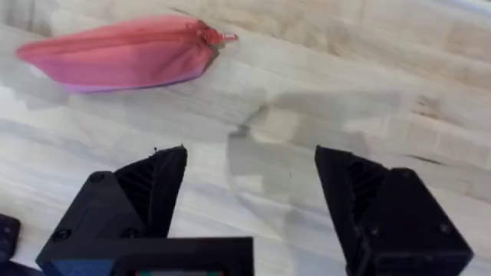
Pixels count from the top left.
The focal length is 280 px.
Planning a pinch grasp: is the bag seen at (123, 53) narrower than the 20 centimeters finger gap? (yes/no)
Yes

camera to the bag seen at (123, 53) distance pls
Around 12.8 inches

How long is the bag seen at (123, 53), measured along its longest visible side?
Around 9.7 inches

